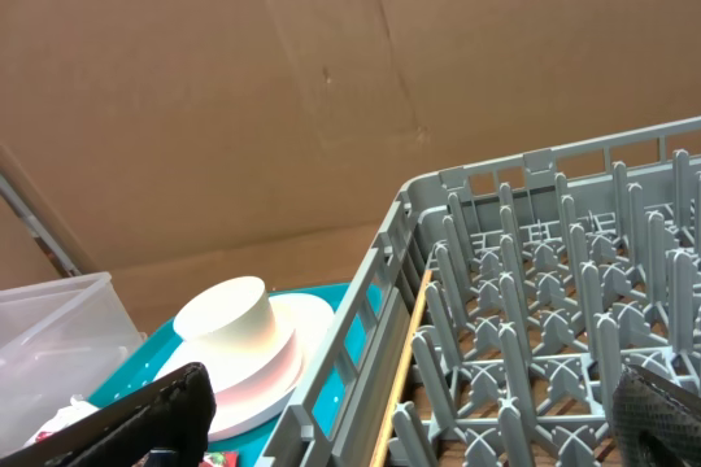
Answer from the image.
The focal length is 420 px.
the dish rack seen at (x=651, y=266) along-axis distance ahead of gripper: 21.1 centimetres
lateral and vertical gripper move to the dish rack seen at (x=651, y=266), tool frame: right 18.2 centimetres, down 8.7 centimetres
